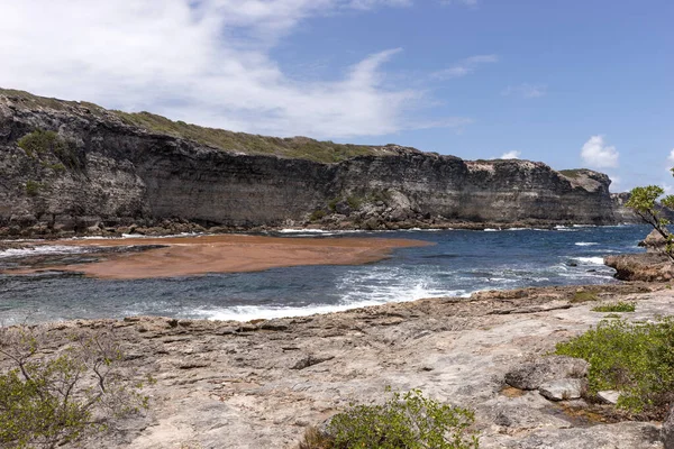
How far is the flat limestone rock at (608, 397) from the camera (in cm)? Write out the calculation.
Edge pixels: (596, 393), (620, 395)
Physical size ≈ 39.6 cm
Size in pixels = √((620 − 596)² + (395 − 393)²) = 24 px
Focal length ≈ 440 px
Depth = focal length × physical size ÷ size in pixels = 440 × 39.6 ÷ 24 = 726.0 cm
